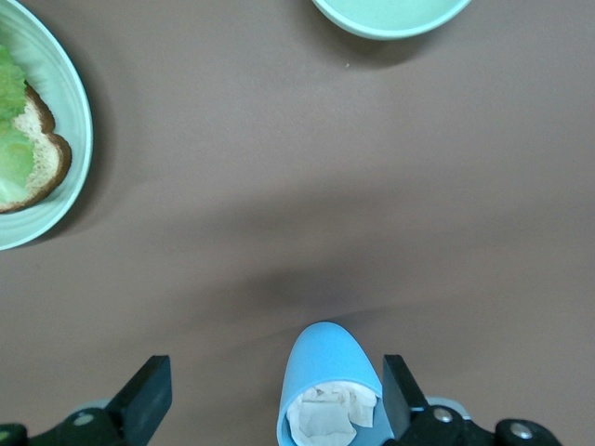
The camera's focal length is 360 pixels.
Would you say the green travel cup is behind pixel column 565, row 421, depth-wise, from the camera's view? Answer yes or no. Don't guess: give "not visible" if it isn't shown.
not visible
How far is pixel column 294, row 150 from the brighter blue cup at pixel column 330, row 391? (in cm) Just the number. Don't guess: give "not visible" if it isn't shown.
19
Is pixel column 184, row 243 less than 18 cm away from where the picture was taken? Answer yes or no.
no
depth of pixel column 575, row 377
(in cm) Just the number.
35
